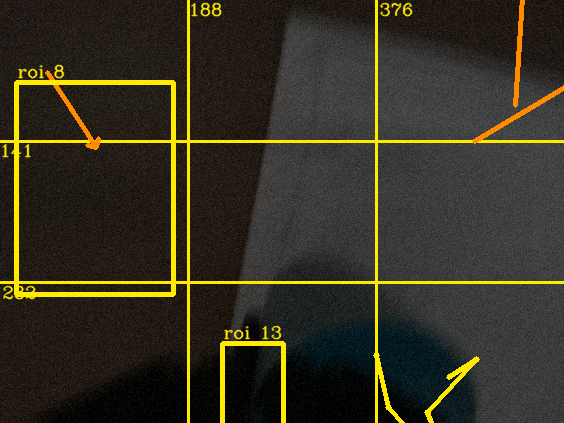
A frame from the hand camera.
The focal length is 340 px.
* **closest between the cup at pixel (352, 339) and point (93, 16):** the cup at pixel (352, 339)
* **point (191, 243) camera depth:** 358 mm
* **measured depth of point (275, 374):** 111 mm
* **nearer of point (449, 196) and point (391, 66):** point (391, 66)
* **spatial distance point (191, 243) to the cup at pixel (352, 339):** 218 mm
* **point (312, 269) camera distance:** 171 mm
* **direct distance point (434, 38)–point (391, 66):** 53 mm
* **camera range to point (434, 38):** 335 mm
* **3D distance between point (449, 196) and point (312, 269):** 280 mm
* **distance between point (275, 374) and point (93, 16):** 326 mm
